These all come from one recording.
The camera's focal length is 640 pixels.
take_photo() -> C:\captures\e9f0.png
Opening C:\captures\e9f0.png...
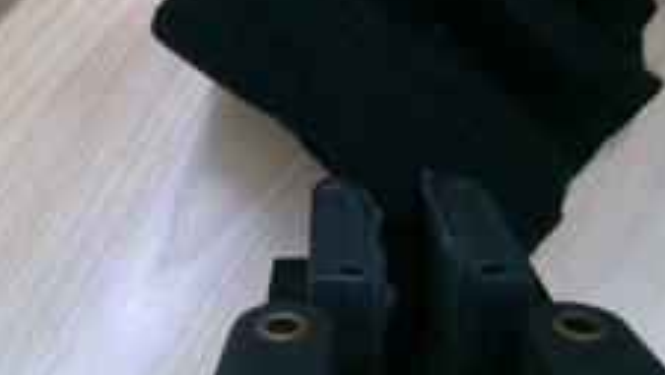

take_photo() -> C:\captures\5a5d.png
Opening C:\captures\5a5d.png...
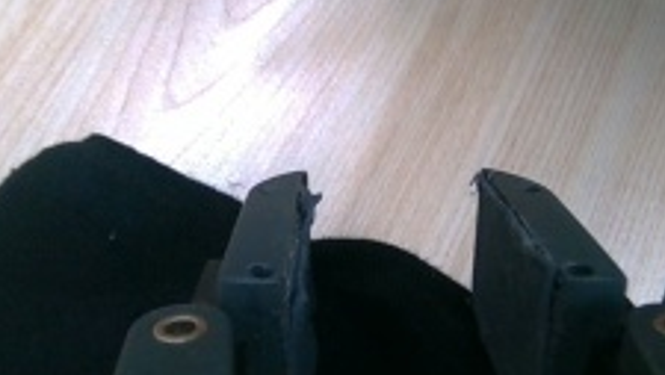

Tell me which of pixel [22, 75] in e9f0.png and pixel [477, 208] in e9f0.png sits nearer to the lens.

pixel [477, 208] in e9f0.png

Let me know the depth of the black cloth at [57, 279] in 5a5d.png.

about 12.2 cm

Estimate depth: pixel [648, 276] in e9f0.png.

about 16.5 cm

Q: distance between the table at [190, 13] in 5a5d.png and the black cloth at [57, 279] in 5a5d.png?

about 8.0 cm

